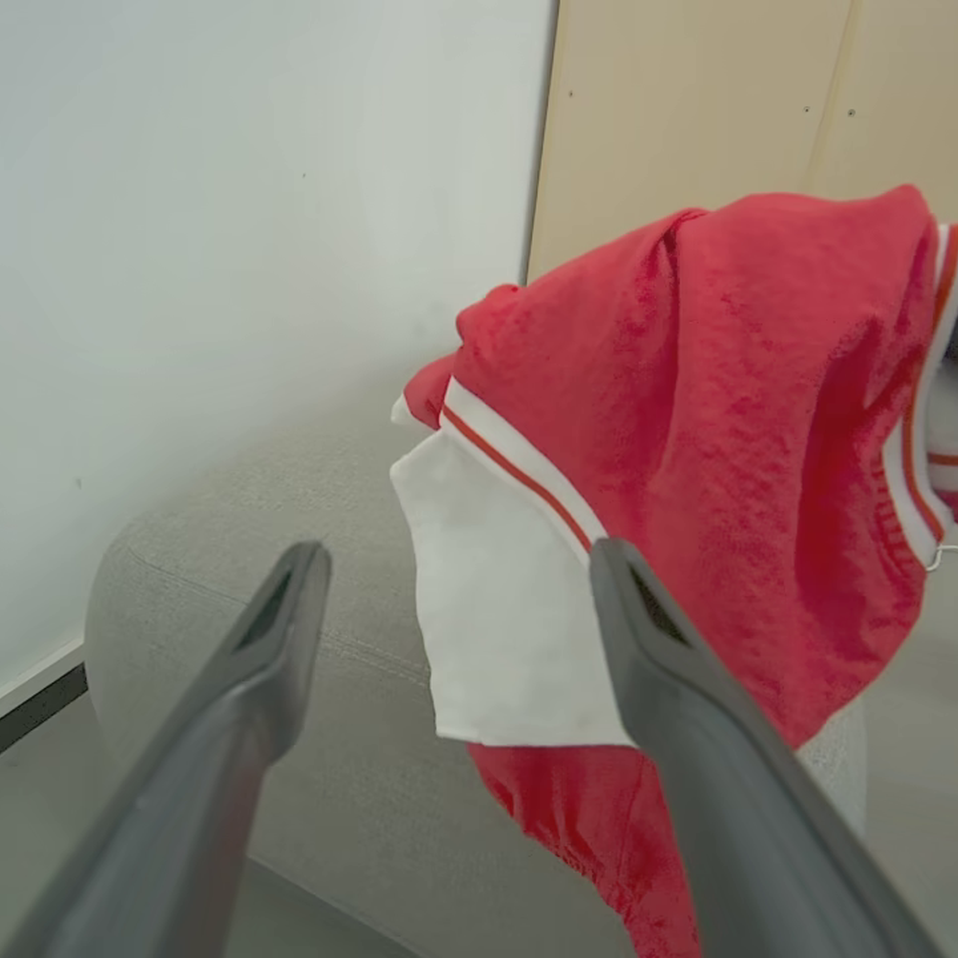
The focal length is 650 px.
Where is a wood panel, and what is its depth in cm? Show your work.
Pixel: (696, 92)
Opposite edges: (543, 139), (817, 139)
Size in the image = 817 − 543 = 274 px
Actual size ≈ 53.1 cm
Depth = focal length × actual size / size in the image = 650 × 53.1 / 274 = 126.0 cm
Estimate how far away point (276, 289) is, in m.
0.881
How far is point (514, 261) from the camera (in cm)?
158.3
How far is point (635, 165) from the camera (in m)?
1.335
